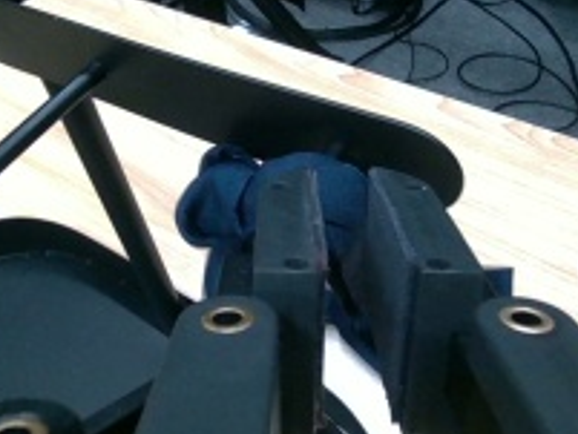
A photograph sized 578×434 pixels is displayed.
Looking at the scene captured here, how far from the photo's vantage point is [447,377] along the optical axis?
0.258 feet

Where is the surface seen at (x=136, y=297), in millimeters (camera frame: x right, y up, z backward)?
(-79, -41, -324)

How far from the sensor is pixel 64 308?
33.0 centimetres

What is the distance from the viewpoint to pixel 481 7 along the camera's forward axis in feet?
5.314

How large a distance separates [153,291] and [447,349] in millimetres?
204

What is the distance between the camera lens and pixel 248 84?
5.02 inches

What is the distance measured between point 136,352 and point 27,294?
7.8 cm

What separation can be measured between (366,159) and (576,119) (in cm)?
135.2

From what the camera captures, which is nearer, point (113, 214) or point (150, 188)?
point (113, 214)

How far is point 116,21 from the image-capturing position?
1.740 ft

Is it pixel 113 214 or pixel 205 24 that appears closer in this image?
pixel 113 214

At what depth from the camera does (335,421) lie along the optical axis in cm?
25.3

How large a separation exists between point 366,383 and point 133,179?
201mm

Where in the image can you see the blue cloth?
(257, 202)

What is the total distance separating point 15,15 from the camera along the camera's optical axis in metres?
0.157

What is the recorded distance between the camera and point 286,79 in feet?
1.465

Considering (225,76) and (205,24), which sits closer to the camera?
(225,76)

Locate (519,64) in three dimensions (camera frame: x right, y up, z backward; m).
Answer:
(0.539, 0.357, -1.452)
